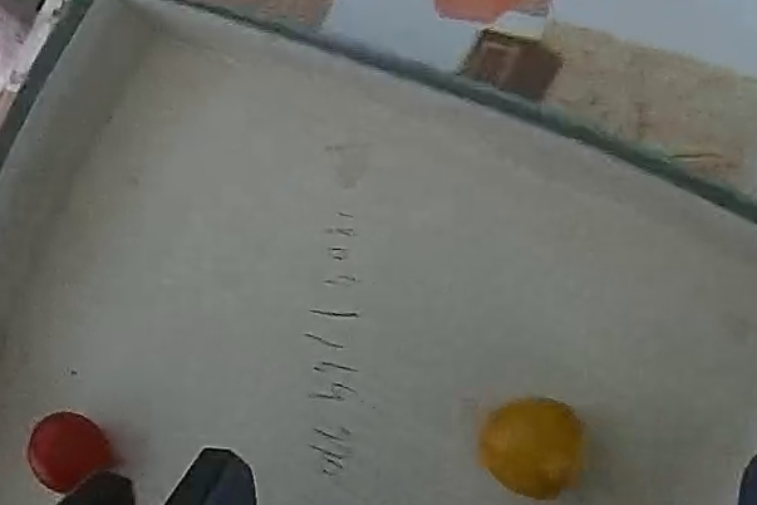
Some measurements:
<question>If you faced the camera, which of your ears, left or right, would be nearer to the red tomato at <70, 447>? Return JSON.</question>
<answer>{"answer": "right"}</answer>
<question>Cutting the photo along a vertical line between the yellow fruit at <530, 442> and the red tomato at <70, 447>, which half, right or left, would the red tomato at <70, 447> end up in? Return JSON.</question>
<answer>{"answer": "left"}</answer>
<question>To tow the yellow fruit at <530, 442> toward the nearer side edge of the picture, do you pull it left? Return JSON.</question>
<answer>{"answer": "no"}</answer>
